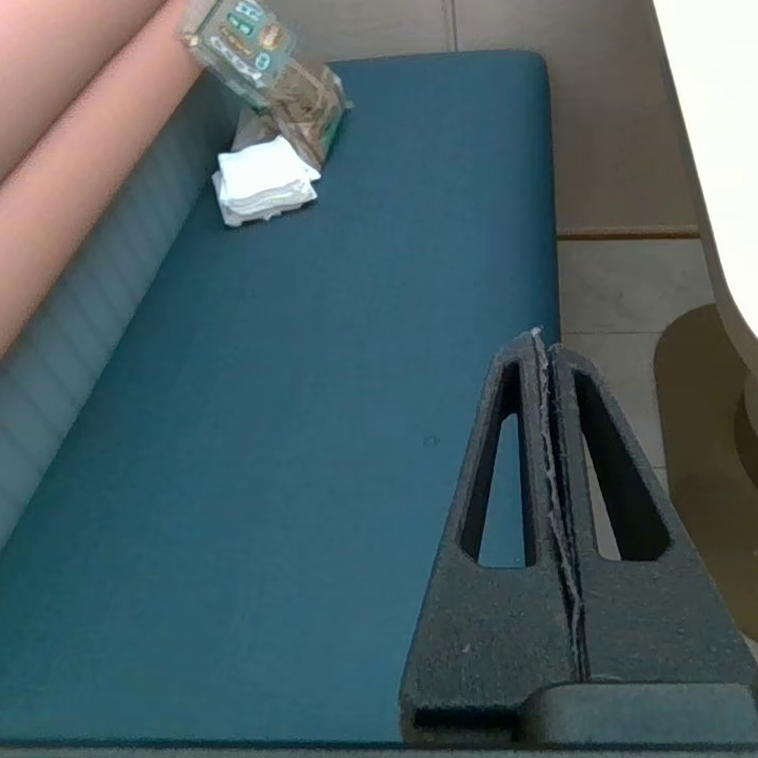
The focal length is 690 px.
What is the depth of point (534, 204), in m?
0.964
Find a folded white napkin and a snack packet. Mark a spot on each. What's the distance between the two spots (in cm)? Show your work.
Folded white napkin: at (263, 183), depth ≈ 94.7 cm
Snack packet: at (263, 64), depth ≈ 97.4 cm
Gap across the image ≈ 18.0 cm
Depth gap = 97.4 - 94.7 = 2.7 cm
Distance = √(gap across the image² + depth gap²) = √(18.0² + 2.7²) = 18.2 cm
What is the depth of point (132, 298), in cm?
85.3
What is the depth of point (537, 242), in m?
0.906
